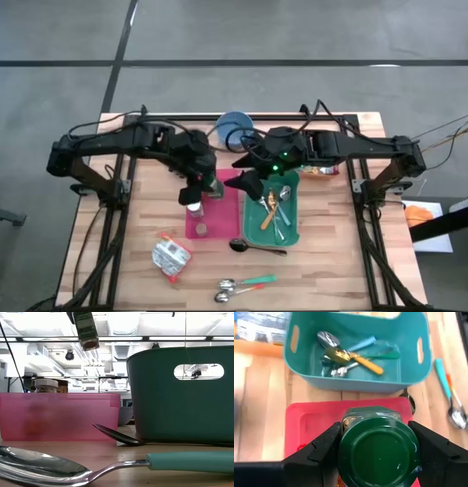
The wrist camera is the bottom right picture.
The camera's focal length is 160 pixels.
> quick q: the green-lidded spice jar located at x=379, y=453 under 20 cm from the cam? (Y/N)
Y
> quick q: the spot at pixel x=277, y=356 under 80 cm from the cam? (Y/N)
Y
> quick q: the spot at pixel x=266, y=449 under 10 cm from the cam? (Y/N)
N
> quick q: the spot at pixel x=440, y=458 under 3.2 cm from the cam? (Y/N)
N
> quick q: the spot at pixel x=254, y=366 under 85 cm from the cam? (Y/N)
Y
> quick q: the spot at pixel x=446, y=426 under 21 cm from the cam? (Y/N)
N
